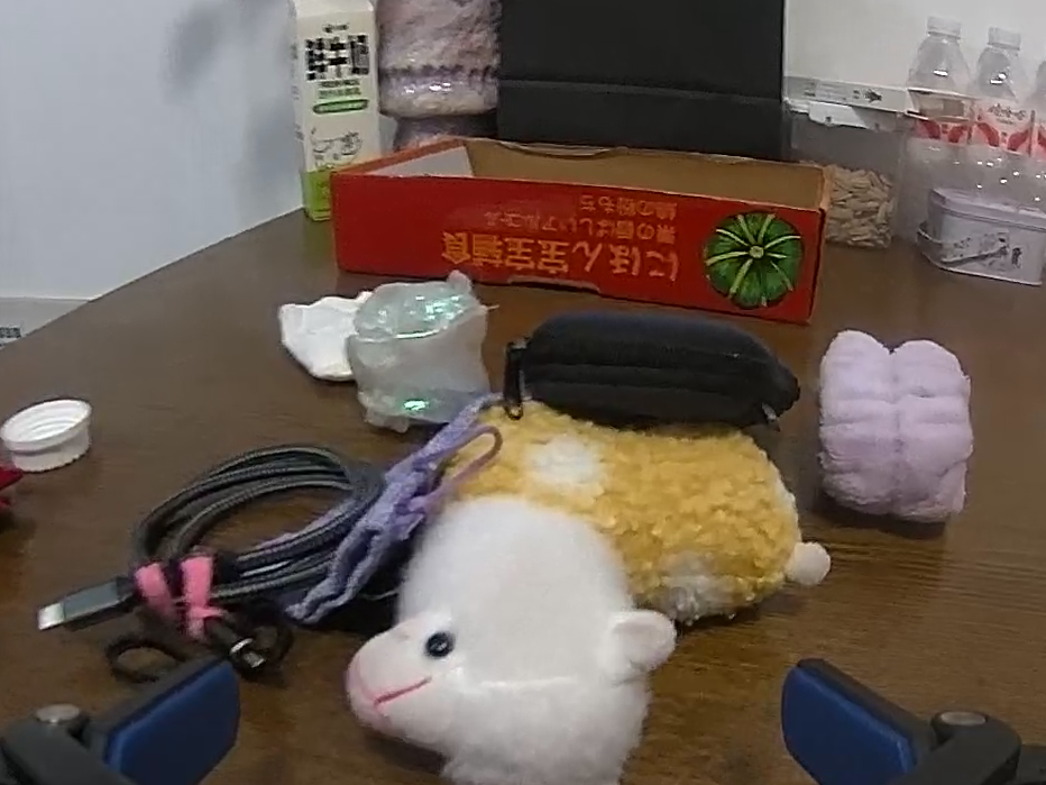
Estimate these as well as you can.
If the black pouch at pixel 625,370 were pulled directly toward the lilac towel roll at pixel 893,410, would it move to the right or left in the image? right
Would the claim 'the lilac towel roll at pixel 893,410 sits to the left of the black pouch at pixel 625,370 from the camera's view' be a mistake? yes
